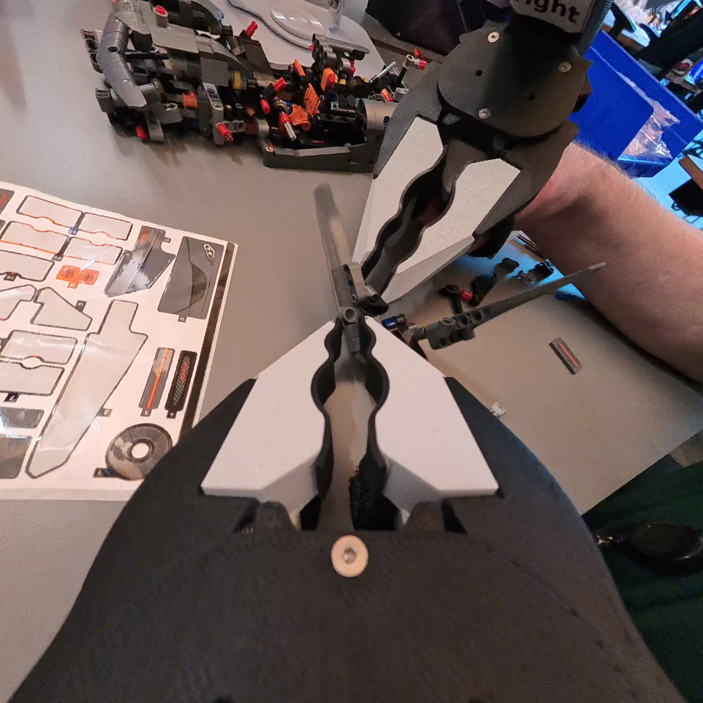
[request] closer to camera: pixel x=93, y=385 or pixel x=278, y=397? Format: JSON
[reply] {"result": "pixel x=278, y=397"}
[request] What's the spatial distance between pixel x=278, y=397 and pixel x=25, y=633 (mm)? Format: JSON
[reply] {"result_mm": 119}
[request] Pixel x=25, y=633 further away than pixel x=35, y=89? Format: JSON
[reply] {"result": false}
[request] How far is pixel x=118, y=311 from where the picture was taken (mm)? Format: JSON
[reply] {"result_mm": 150}
